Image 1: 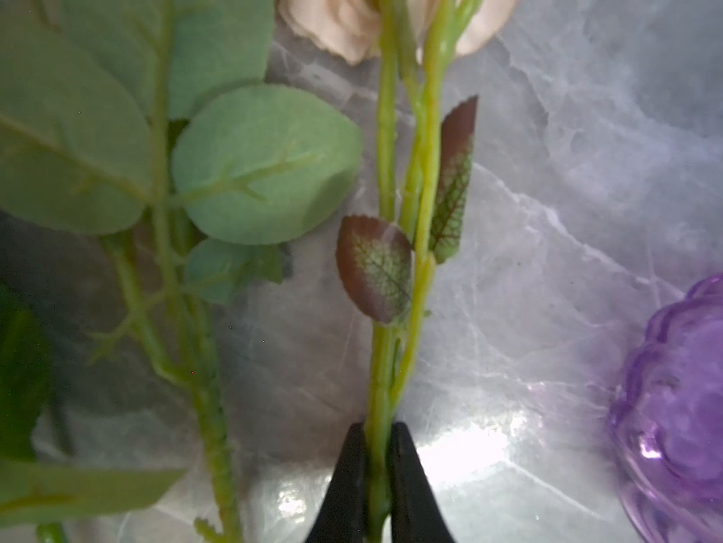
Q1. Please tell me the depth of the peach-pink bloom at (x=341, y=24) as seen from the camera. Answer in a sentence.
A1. The camera's distance to the peach-pink bloom at (x=341, y=24) comes out to 78 mm.

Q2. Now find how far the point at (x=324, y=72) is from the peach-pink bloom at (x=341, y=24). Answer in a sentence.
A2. As the crow flies, the peach-pink bloom at (x=341, y=24) to the point at (x=324, y=72) is 12 mm.

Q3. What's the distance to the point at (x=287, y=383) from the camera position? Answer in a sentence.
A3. Looking through the camera, the point at (x=287, y=383) is about 96 mm away.

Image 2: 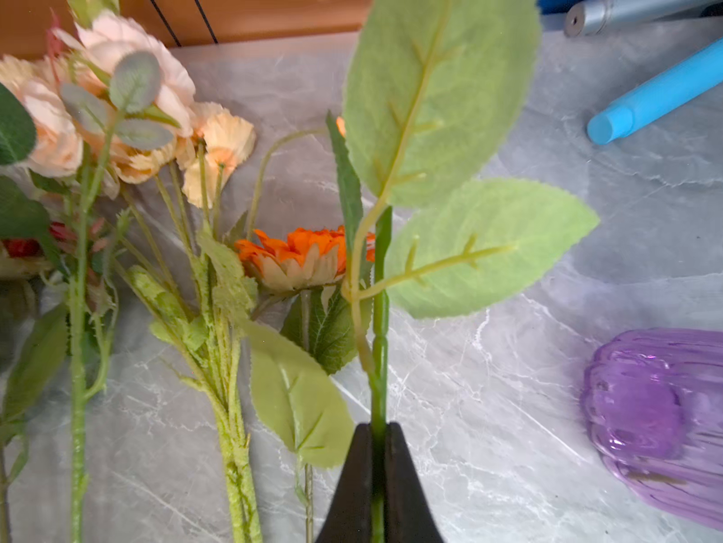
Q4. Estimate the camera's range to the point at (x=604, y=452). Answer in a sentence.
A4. The point at (x=604, y=452) sits 193 mm from the camera.

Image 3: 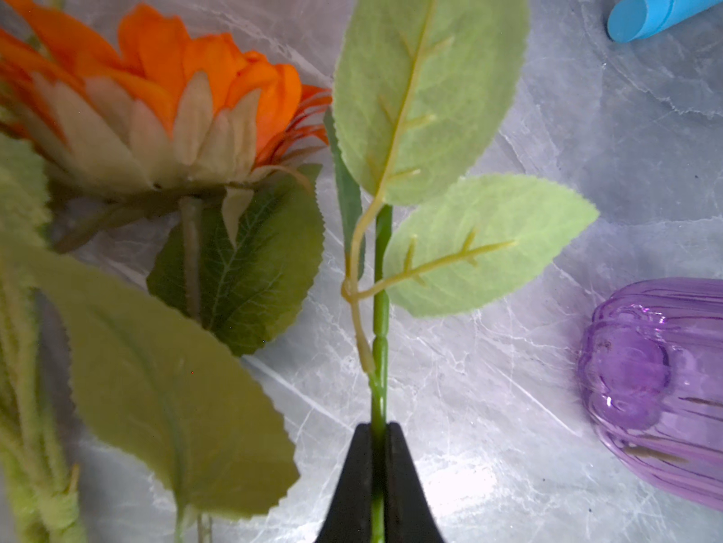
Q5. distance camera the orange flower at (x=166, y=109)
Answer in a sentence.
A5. The z-distance from the camera to the orange flower at (x=166, y=109) is 75 mm.

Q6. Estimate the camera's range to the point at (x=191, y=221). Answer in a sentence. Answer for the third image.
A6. The distance between the lens and the point at (x=191, y=221) is 104 mm.

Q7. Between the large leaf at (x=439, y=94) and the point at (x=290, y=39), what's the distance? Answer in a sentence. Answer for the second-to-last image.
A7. Between the large leaf at (x=439, y=94) and the point at (x=290, y=39), the distance is 306 mm.

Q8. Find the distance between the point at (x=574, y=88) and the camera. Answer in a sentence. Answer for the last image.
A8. The depth of the point at (x=574, y=88) is 191 mm.

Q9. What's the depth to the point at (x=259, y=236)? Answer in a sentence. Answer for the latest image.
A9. Looking through the camera, the point at (x=259, y=236) is about 112 mm away.

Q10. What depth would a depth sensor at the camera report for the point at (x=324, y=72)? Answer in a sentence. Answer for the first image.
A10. The depth of the point at (x=324, y=72) is 87 mm.

